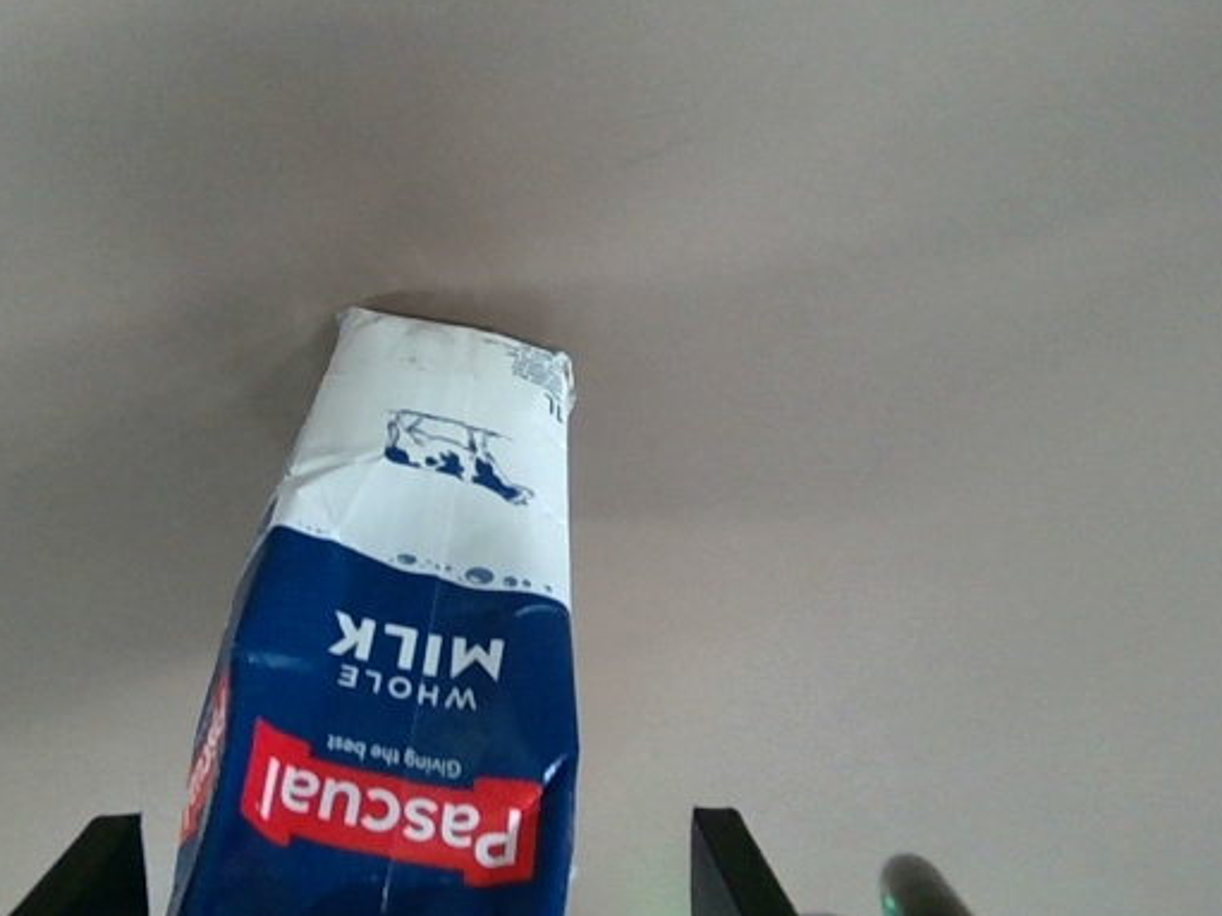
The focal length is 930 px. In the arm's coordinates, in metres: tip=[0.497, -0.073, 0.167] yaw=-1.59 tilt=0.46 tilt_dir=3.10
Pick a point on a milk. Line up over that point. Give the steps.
Milk: at (402, 725)
Spot straight below the gripper: (418, 826)
Gap right in the image ≈ -0.004 m
Gap up in the image ≈ 0.007 m
Image right, in the arm's axes = (cos(yaw), sin(yaw)) = (cos(-1.59), sin(-1.59)) = (-0.019, -1.000)
Image up, in the arm's axes = (-sin(yaw), cos(yaw)) = (1.000, -0.019)
Move = gap right * image right + gap up * image up = -0.004 * (-0.019, -1.000) + 0.007 * (1.000, -0.019) = (0.007, 0.004) m
Goal = tip + move = (0.497, -0.073) + (0.007, 0.004) = (0.504, -0.069) m
Length of the move = sqrt(0.007^2 + 0.004^2) = 0.008 m
Lined up before moving (within 0.02 m)? 0.008 < 0.02, so yes
